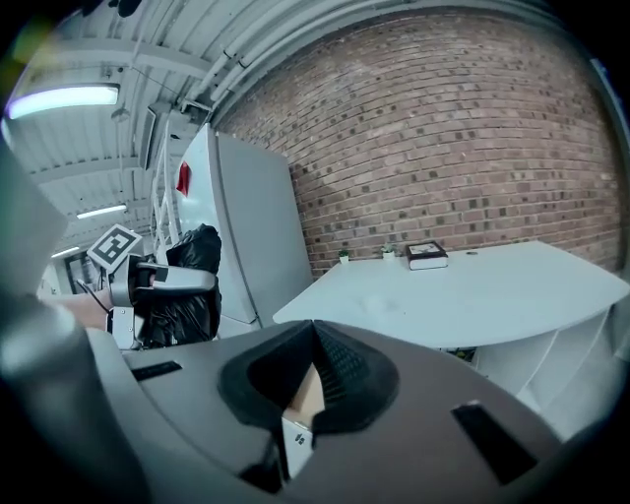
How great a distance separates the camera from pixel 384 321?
33.3 centimetres

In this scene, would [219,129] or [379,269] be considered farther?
[219,129]

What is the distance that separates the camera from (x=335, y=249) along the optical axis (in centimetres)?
96.1

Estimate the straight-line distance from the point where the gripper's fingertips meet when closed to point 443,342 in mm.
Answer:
308

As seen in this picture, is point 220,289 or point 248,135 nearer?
point 220,289

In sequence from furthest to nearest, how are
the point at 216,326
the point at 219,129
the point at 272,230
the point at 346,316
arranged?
the point at 219,129 → the point at 272,230 → the point at 346,316 → the point at 216,326

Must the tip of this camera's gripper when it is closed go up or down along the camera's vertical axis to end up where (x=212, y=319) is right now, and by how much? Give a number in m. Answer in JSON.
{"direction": "down", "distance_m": 0.046}

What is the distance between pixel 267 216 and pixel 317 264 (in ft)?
1.664

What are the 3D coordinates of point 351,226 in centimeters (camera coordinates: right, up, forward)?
(21.5, 13.1, 87.3)

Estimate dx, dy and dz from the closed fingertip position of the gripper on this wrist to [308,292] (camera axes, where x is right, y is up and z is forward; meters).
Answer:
(-0.024, -0.131, 0.500)

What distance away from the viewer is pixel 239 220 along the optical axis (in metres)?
0.564

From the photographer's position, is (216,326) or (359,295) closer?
(216,326)

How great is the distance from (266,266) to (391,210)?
70.2 centimetres

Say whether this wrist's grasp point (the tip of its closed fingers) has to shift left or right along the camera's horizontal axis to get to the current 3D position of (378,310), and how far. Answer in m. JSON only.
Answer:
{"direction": "right", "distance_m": 0.182}

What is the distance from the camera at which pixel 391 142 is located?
0.647 m

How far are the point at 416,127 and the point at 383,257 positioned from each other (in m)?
0.743

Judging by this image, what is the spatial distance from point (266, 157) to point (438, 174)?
3.006ft

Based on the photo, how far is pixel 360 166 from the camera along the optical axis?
0.761 meters

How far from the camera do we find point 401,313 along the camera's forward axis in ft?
1.116

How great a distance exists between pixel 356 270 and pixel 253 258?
1.627 feet

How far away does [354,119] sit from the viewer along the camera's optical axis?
695mm

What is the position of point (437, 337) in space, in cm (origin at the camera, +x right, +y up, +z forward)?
(24.9, -18.2, 22.9)

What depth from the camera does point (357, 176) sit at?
78.3cm

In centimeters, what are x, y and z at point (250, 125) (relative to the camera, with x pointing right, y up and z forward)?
(-59.8, 112.7, 106.6)

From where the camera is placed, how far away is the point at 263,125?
3.289 ft

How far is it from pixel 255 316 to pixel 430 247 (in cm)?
83.9

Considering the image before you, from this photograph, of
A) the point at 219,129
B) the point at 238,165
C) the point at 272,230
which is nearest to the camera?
the point at 238,165
